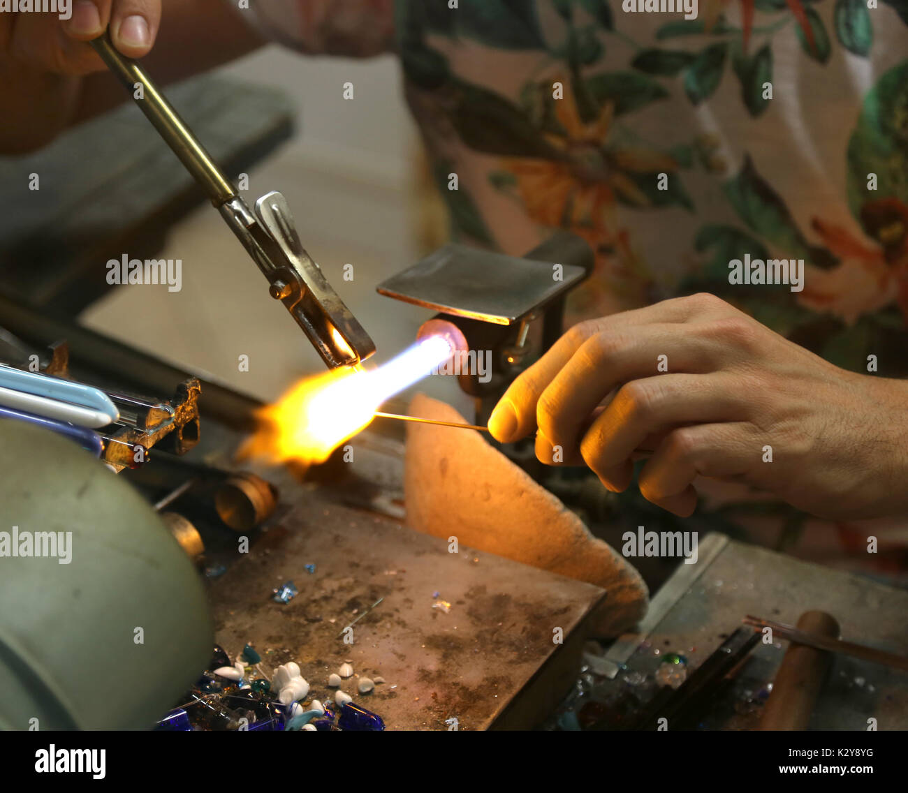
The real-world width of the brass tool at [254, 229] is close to 2 cm.
